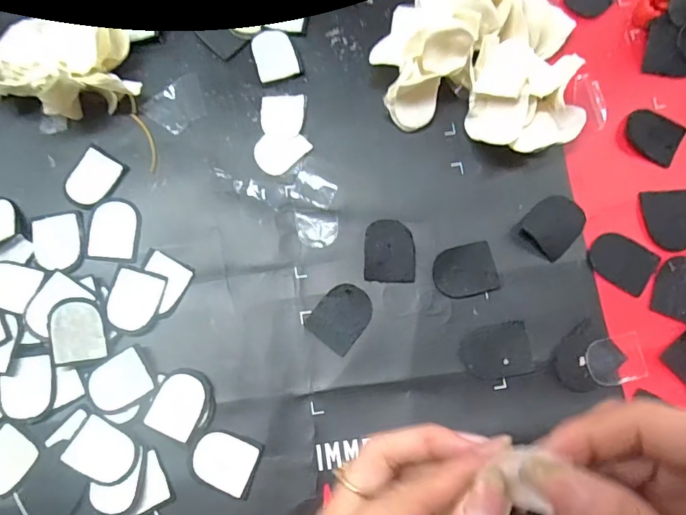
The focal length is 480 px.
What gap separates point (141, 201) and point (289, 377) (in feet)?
0.41

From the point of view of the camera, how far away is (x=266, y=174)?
10.48 inches

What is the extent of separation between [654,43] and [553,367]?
0.648 feet

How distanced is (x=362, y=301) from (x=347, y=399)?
5.1 centimetres

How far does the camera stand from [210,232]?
0.845 ft

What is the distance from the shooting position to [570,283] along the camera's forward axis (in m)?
0.26

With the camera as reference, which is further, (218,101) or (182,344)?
(218,101)

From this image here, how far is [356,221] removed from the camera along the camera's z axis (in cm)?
26.4

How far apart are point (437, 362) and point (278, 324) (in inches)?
3.38

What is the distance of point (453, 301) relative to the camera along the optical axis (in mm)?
257

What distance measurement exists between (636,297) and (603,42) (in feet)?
0.50

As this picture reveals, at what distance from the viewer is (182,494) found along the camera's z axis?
232 mm

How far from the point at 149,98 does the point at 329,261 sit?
14.1cm

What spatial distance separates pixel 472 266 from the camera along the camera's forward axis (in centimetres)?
25.8

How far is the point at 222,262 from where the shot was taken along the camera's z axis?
25.6 cm

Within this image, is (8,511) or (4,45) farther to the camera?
(4,45)

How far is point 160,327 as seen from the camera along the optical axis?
0.813 ft

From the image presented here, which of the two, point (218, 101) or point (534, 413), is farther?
point (218, 101)

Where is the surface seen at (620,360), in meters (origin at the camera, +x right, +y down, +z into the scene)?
(0.143, 0.053, 0.250)

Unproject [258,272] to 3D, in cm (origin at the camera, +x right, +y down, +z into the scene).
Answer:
(-4.6, 0.8, 25.8)

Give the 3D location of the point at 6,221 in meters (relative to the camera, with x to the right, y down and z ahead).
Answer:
(-0.183, -0.020, 0.252)
